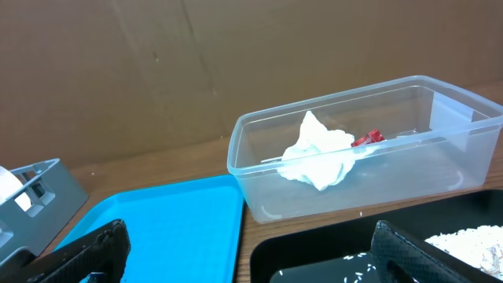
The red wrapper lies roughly 35 cm from the fingertips.
